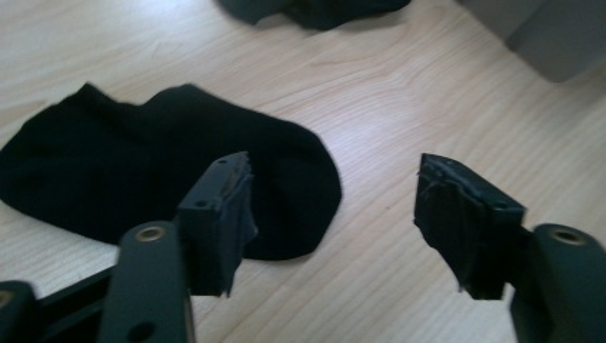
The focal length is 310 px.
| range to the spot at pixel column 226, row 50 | 207 mm |
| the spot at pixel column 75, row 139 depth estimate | 167 mm |
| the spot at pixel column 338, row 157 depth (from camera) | 191 mm |
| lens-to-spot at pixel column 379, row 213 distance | 182 mm |
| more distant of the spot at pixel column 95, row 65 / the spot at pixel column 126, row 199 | the spot at pixel column 95, row 65 |
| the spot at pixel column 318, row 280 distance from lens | 161 mm |
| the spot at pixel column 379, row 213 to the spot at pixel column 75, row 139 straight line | 174 mm |
